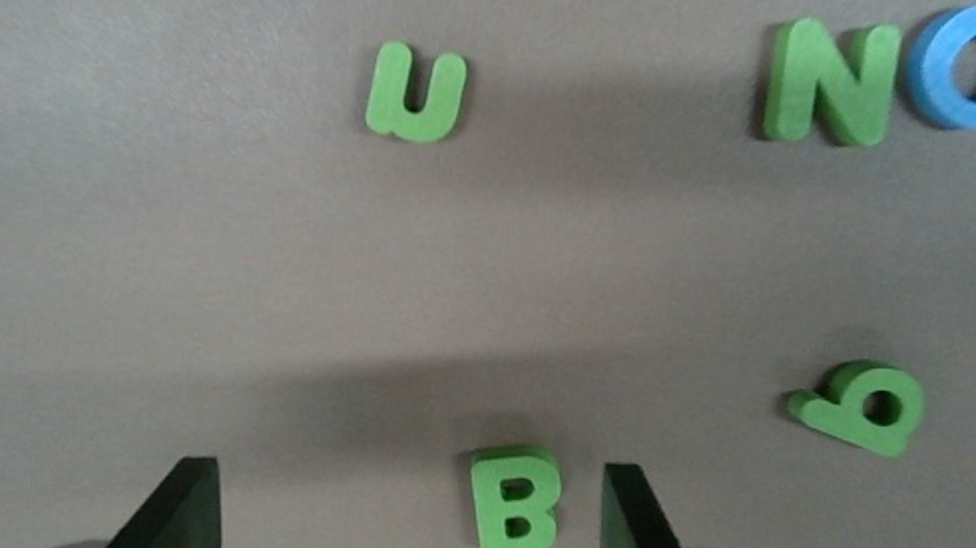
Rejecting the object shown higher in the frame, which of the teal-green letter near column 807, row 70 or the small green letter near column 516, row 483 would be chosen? the small green letter
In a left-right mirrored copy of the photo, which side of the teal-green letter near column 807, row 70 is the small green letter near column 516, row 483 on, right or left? right
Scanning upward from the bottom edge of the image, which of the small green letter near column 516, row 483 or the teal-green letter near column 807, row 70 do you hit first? the small green letter
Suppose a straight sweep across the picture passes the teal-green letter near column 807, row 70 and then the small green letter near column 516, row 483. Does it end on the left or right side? left
